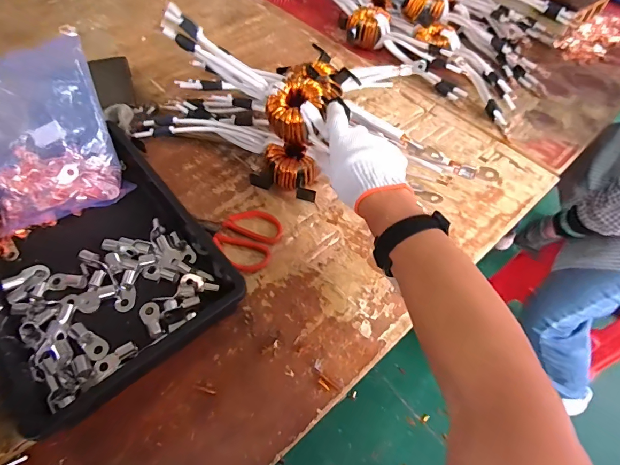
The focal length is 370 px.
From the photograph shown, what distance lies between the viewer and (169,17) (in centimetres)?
51.4

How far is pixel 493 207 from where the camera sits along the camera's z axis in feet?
1.934

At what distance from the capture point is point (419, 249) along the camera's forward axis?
328 mm

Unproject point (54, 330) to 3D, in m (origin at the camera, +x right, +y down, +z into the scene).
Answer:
(-0.297, 0.113, 0.417)

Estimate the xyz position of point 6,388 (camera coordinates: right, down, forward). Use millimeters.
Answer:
(-313, 161, 368)

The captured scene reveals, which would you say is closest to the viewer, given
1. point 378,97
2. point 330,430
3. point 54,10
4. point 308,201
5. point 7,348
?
point 7,348

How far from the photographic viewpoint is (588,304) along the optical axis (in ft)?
2.740

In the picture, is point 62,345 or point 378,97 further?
point 378,97

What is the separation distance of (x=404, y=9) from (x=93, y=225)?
738mm

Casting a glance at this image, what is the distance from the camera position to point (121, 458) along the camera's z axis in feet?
1.216

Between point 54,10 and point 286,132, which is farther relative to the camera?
point 54,10

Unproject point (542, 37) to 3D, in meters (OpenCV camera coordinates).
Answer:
(0.540, -0.457, 0.904)

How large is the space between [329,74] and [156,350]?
1.468 feet

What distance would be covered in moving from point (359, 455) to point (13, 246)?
982 mm

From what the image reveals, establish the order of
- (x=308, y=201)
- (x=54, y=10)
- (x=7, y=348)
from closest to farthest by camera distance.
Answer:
(x=7, y=348) → (x=308, y=201) → (x=54, y=10)

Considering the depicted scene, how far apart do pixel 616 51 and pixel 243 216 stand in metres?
0.975

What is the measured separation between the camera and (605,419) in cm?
130.9

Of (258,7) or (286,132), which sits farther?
(258,7)

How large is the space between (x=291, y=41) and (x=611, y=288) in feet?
2.860

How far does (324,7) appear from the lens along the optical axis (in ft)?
3.042

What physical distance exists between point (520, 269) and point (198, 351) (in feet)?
3.649

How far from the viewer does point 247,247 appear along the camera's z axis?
531 millimetres

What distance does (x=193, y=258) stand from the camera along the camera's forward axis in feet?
1.654
